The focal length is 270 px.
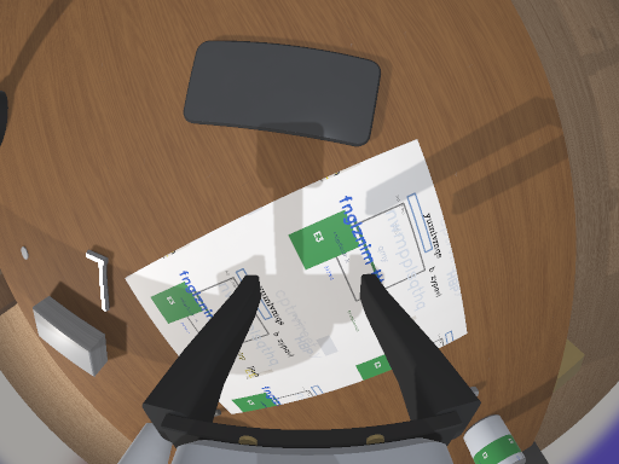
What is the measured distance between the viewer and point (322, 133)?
0.597 ft

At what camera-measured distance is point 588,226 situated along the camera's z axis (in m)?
0.922

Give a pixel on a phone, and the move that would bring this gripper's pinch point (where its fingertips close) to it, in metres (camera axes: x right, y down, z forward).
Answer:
[283,91], offset (-0.019, -0.136, 0.010)

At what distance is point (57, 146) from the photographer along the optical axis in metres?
0.183

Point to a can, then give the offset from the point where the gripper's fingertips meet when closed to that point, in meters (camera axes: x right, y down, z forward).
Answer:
[492,442], offset (0.278, 0.286, 0.083)

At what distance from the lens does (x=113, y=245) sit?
0.697ft

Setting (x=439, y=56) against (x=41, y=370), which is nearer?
(x=439, y=56)

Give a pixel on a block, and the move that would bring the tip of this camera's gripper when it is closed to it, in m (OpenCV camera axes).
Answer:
[70, 335], offset (-0.280, 0.086, 0.044)

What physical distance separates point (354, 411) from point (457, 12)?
1.439 ft

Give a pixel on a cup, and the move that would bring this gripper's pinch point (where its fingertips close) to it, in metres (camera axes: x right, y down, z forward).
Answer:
[148,448], offset (-0.231, 0.275, 0.079)

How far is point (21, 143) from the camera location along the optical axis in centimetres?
17.7

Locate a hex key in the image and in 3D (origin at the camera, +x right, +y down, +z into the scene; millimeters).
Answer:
(103, 277), at (-210, 46, 214)

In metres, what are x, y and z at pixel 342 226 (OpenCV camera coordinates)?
(0.026, -0.004, 0.209)

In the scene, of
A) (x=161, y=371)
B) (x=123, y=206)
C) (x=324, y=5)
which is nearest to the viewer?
(x=324, y=5)

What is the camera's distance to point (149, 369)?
0.838 feet

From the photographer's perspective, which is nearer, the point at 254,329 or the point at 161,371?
the point at 254,329

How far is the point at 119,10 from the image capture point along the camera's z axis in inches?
5.83

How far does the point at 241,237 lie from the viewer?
8.29 inches

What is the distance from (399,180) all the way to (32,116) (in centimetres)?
41.0

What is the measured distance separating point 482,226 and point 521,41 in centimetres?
20.1

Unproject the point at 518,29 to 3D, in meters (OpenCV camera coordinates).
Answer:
(0.211, -0.205, 0.154)

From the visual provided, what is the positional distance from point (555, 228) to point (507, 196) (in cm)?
9.7
